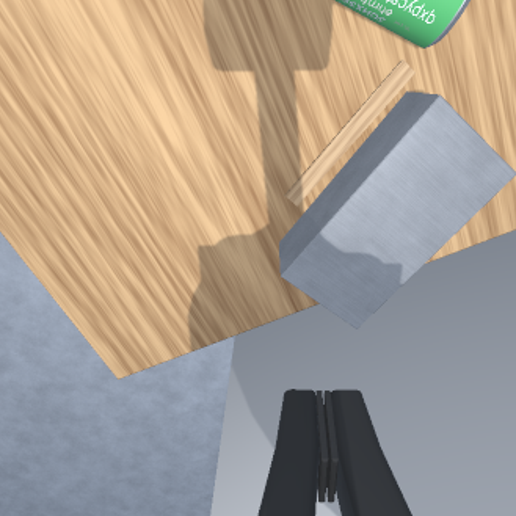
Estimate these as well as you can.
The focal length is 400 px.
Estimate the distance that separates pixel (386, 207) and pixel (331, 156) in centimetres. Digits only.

8

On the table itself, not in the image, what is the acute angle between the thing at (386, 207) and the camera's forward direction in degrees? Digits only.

33

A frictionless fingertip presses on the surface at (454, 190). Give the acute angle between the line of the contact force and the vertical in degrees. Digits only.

0

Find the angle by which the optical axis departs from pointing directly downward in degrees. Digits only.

24

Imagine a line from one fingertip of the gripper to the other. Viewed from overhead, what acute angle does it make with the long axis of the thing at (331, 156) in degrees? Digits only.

49

